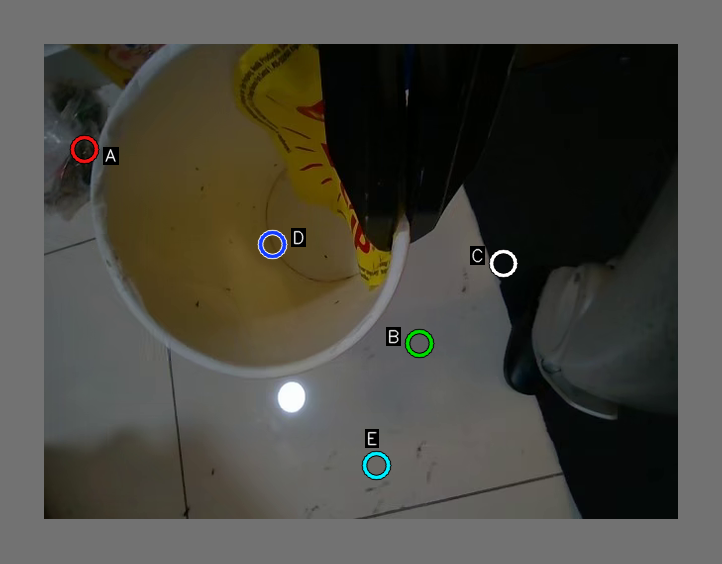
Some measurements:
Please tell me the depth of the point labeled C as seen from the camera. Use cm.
58.0cm
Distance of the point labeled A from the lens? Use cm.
58.7cm
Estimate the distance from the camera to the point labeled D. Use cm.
17.6cm
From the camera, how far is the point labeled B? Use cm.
57.0cm
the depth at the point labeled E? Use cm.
55.4cm
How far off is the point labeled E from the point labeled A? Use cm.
63.9cm
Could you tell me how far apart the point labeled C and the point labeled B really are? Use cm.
17.3cm
